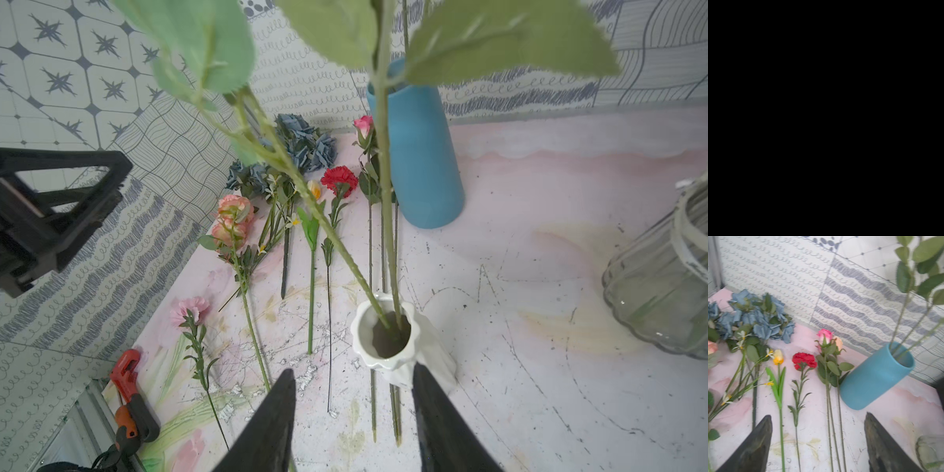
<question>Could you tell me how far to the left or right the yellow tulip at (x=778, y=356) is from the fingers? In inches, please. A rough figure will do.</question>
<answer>Left by 5 inches</answer>
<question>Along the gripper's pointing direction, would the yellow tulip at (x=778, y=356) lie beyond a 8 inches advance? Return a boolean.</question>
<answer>True</answer>
